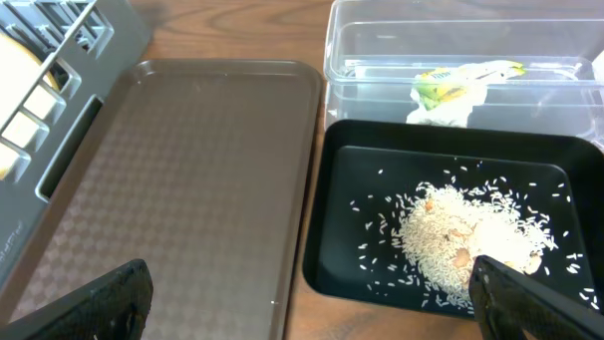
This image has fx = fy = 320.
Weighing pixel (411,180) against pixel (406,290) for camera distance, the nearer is pixel (406,290).
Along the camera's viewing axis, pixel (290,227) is 35 cm out.
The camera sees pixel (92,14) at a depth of 43 cm.
